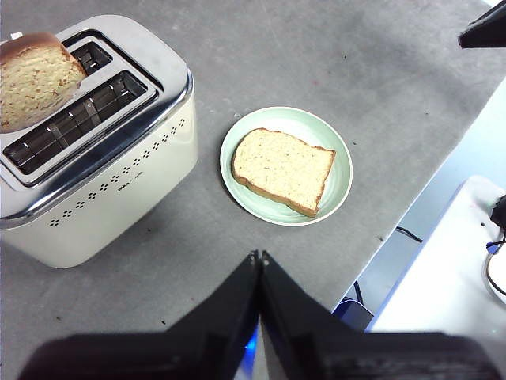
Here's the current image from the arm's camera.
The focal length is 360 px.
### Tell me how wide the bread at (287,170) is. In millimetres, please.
140

